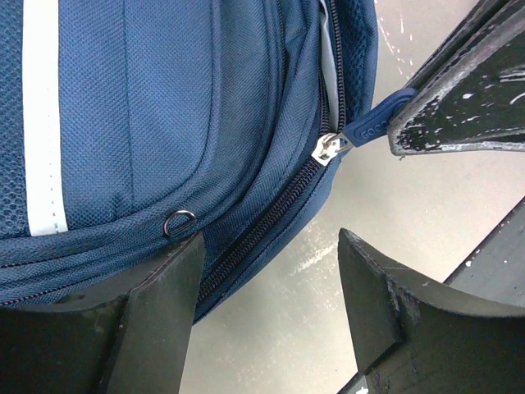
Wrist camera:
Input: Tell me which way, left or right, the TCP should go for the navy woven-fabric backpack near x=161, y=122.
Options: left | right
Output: left
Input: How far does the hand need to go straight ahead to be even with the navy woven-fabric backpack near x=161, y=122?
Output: 15 mm
